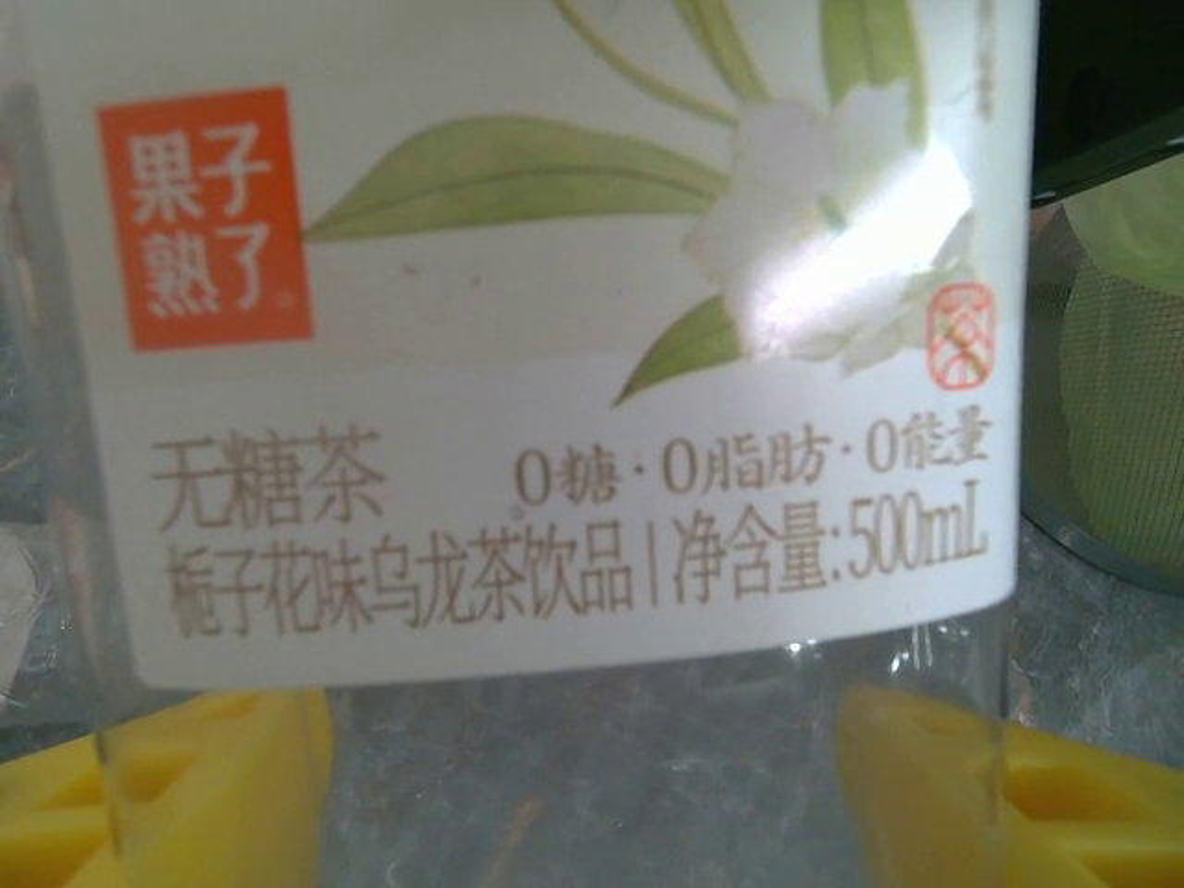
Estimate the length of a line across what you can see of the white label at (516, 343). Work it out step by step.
Actual span ~ 7.4 cm
Endpoints: (84, 343), (1018, 343)
Span in the image = 1018 - 84 = 934 px
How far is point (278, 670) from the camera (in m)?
0.06
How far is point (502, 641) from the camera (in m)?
0.05
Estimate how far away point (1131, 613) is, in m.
0.37
